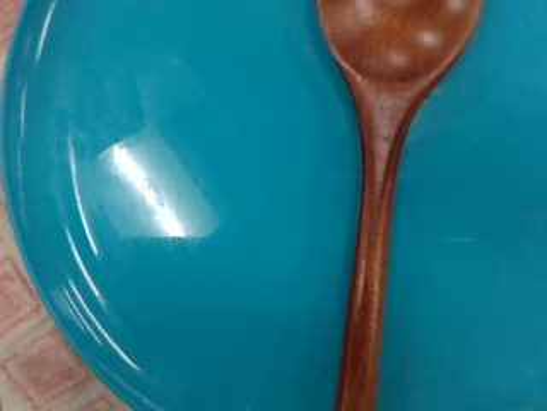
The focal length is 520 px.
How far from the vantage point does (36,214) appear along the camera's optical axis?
134 mm

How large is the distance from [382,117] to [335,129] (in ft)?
0.045

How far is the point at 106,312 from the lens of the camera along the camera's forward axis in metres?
0.134

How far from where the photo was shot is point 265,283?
0.135 m

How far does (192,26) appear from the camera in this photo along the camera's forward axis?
0.139 metres

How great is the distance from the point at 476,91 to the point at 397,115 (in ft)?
0.081

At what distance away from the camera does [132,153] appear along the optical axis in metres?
0.138

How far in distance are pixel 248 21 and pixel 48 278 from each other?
84 millimetres

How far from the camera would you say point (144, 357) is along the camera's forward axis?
0.133 m

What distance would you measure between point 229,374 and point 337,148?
0.064 m

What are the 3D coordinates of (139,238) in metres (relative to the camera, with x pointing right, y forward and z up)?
(-0.037, 0.136, -0.009)

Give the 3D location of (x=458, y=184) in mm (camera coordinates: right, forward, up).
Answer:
(46, 136, 5)

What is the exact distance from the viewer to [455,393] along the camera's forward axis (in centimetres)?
13.2

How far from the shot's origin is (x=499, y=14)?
0.138 metres

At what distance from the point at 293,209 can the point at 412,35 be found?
2.03 inches

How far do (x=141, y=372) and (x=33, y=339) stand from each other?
0.032 m

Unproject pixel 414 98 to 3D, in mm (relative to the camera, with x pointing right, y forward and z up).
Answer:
(32, 128, 26)

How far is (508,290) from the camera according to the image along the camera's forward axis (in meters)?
0.134
